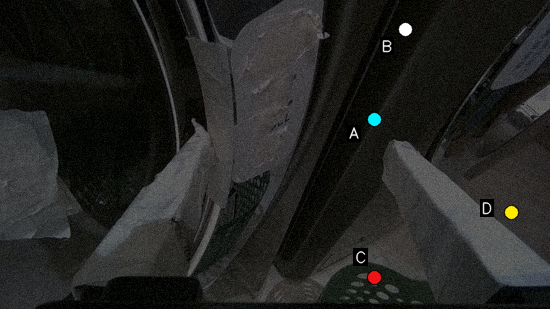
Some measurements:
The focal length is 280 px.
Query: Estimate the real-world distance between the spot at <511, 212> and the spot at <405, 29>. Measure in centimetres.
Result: Approx. 100.4 cm
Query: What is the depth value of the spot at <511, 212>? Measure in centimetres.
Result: Approx. 88.3 cm
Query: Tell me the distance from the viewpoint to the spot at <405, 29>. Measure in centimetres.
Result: Approx. 19.5 cm
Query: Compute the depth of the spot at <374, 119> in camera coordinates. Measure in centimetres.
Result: Approx. 25.9 cm
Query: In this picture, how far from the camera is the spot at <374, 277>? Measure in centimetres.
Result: Approx. 36.6 cm
